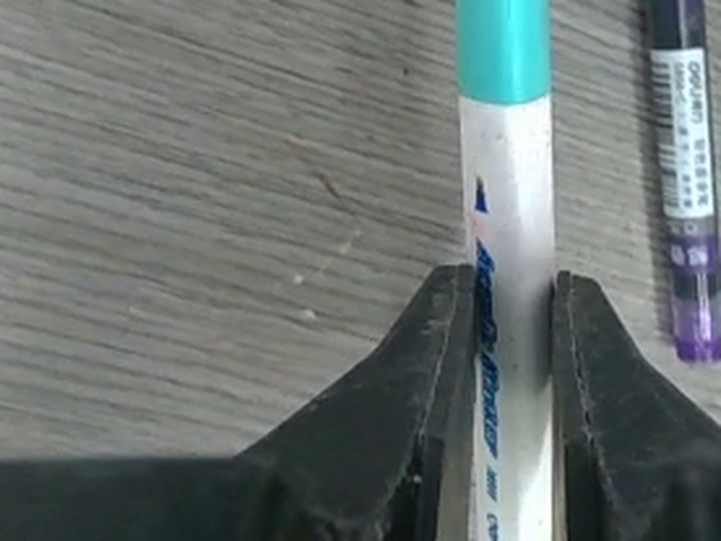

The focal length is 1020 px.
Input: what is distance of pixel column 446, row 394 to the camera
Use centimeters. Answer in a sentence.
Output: The photo places pixel column 446, row 394 at a depth of 10 centimeters.
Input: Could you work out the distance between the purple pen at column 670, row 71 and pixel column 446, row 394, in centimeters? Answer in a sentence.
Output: In the real scene, the purple pen at column 670, row 71 and pixel column 446, row 394 are separated by 9 centimeters, point to point.
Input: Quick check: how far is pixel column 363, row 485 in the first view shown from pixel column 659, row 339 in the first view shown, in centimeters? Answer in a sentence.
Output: The estimated distance from pixel column 659, row 339 in the first view shown to pixel column 363, row 485 in the first view shown is 13 centimeters.
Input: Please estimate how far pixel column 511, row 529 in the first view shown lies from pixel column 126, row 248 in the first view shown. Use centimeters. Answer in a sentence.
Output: The distance separating pixel column 511, row 529 in the first view shown and pixel column 126, row 248 in the first view shown is roughly 8 centimeters.
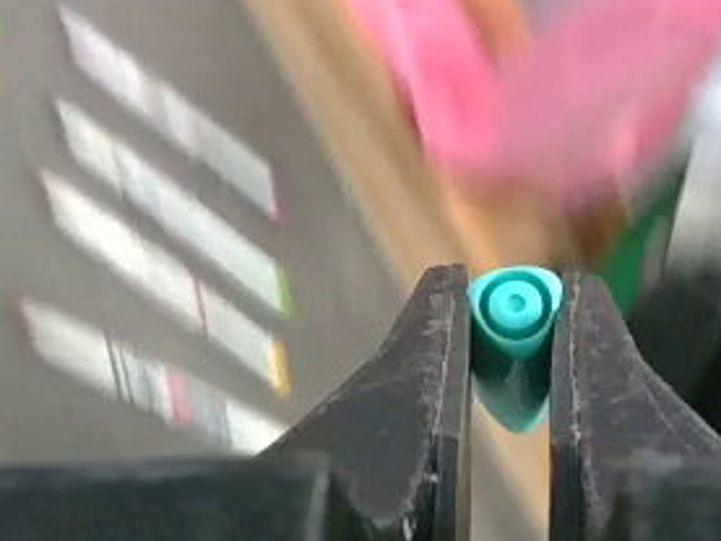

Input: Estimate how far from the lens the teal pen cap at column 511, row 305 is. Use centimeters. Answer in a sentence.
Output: Seen from the camera, the teal pen cap at column 511, row 305 lies at a depth of 13 centimeters.
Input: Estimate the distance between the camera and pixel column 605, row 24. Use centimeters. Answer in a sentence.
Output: The camera is separated from pixel column 605, row 24 by 46 centimeters.
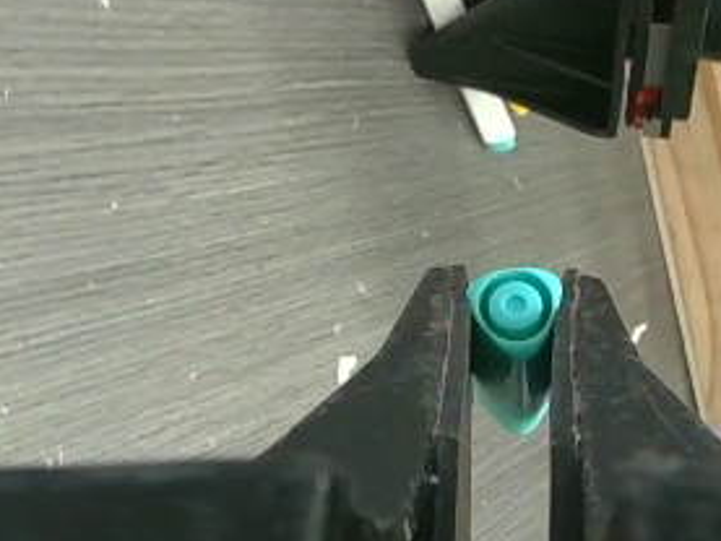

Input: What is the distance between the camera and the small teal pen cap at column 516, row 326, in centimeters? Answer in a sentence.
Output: From where the picture was taken, the small teal pen cap at column 516, row 326 is about 12 centimeters away.
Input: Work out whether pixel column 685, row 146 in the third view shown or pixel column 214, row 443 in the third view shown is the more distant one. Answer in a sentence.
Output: When pixel column 685, row 146 in the third view shown and pixel column 214, row 443 in the third view shown are compared by camera distance, the farther is pixel column 685, row 146 in the third view shown.
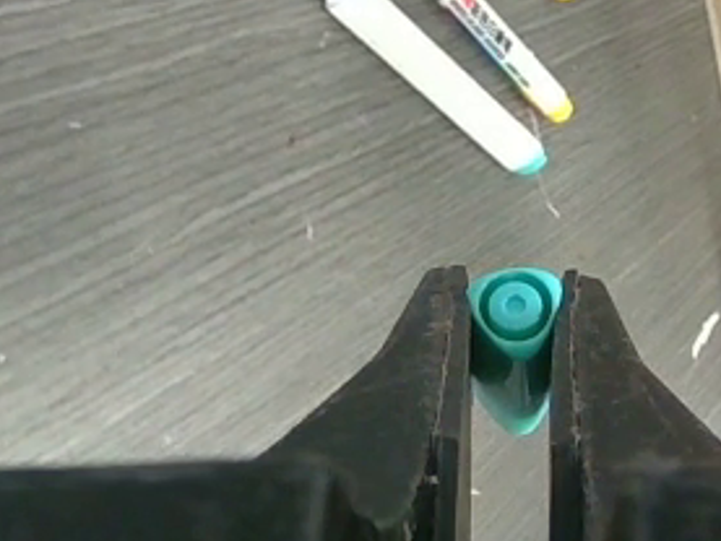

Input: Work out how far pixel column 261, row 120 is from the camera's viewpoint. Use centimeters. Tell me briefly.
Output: Pixel column 261, row 120 sits 24 centimeters from the camera.
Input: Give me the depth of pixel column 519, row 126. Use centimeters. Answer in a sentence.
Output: The distance between the lens and pixel column 519, row 126 is 30 centimeters.
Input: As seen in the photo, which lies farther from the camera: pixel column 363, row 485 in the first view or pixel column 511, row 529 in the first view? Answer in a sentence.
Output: Checking pixel column 363, row 485 in the first view against pixel column 511, row 529 in the first view, the farther from the camera turns out to be pixel column 511, row 529 in the first view.
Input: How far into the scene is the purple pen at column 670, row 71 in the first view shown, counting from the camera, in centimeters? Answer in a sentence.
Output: From the lens, the purple pen at column 670, row 71 in the first view shown is about 16 centimeters away.
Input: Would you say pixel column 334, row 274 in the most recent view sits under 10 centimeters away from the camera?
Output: nope
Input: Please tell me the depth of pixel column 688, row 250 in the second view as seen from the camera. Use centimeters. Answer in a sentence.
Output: Pixel column 688, row 250 in the second view is at a depth of 23 centimeters.
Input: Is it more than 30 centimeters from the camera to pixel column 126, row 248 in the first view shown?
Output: nope
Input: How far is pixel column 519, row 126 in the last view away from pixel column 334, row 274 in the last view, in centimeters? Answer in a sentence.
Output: The direct distance between pixel column 519, row 126 in the last view and pixel column 334, row 274 in the last view works out to 8 centimeters.
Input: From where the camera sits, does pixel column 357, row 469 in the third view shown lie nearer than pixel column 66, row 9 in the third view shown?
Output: yep
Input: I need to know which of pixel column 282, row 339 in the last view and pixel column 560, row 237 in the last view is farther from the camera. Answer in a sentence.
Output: Comparing pixel column 560, row 237 in the last view and pixel column 282, row 339 in the last view, the more distant object is pixel column 560, row 237 in the last view.
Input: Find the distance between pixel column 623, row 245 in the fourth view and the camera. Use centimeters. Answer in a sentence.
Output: In camera coordinates, pixel column 623, row 245 in the fourth view has a depth of 37 centimeters.
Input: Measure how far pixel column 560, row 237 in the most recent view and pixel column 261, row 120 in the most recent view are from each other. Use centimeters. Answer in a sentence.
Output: Taking depth into account, pixel column 560, row 237 in the most recent view and pixel column 261, row 120 in the most recent view are 13 centimeters apart.
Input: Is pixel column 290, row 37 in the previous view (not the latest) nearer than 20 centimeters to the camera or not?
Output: nope
